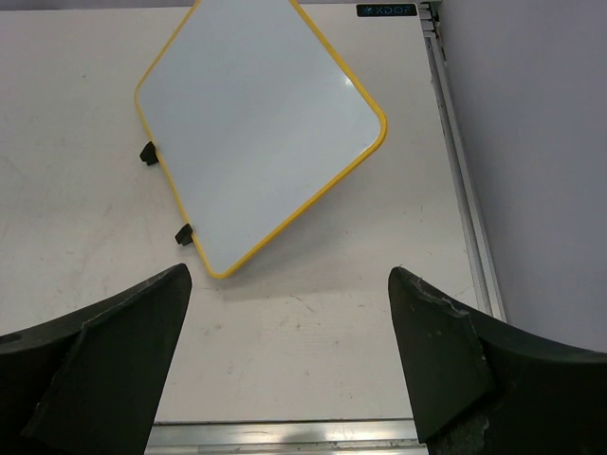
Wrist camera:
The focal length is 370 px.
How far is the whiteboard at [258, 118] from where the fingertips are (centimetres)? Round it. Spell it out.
Thirty-two centimetres
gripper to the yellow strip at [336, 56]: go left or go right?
Right
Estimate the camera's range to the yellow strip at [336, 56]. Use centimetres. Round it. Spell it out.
Thirty-eight centimetres
